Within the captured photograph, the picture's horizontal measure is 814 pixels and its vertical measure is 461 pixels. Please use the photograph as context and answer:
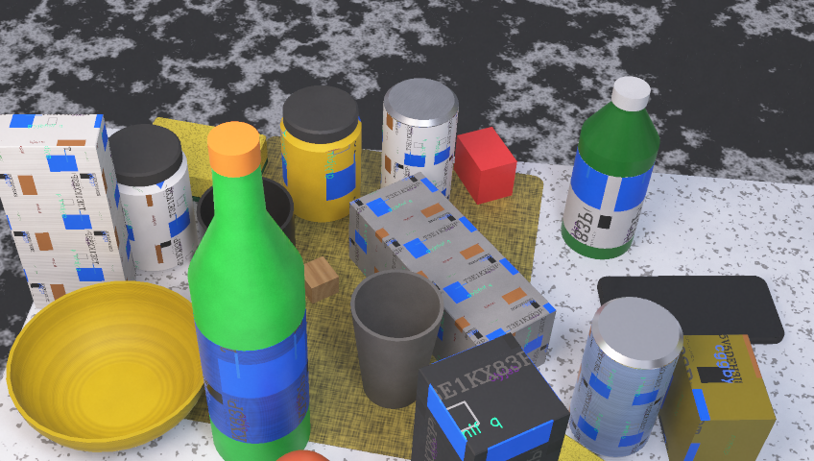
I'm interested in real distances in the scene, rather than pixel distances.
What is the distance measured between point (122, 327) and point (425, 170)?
0.293m

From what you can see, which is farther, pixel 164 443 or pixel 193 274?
pixel 164 443

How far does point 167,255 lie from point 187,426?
166mm

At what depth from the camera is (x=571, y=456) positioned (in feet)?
2.617

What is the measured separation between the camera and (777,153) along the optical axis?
2.448 m

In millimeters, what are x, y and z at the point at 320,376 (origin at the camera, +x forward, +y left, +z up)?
(874, 71, -119)

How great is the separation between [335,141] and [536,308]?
23.0 cm

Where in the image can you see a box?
[452,264]

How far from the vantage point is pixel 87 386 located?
853mm

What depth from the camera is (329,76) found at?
2574 millimetres

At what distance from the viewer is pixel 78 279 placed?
0.887 m

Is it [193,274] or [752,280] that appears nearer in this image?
[193,274]

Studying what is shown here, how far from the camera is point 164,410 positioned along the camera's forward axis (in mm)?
838

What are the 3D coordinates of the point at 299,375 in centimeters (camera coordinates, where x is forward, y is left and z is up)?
(75.3, 7.6, -10.2)

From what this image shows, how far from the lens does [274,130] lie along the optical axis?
242.9 cm

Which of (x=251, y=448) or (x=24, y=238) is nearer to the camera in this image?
(x=251, y=448)

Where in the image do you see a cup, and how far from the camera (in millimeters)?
(395, 316), 852 millimeters

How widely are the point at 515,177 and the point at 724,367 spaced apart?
1.072ft

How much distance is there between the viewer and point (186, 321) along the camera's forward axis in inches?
33.97
